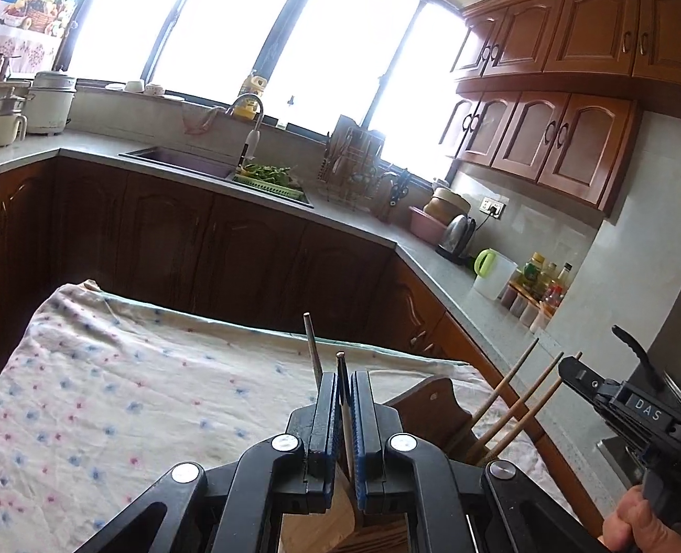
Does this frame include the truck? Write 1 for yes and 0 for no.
0
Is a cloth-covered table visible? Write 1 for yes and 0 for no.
1
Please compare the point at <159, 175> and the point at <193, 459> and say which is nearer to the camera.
The point at <193, 459> is nearer.
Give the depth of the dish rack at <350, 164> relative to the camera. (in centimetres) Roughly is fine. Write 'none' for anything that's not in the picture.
Roughly 147 centimeters.
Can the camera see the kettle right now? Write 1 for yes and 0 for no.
1
